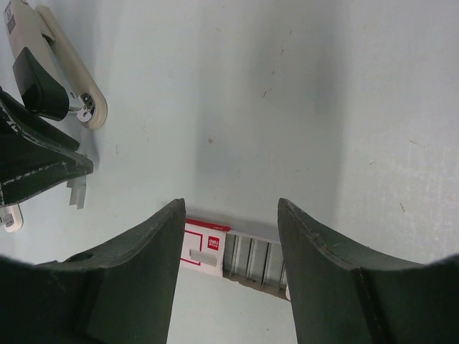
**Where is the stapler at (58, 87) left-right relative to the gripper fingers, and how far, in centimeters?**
14.7 centimeters to the left

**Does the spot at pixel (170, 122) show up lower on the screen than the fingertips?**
no

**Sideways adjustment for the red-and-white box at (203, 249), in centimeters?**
2.2 centimeters to the left

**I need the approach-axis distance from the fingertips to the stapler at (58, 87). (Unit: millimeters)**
124 millimeters

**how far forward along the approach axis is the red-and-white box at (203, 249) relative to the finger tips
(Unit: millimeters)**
13 millimeters

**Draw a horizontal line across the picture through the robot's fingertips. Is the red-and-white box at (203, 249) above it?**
no

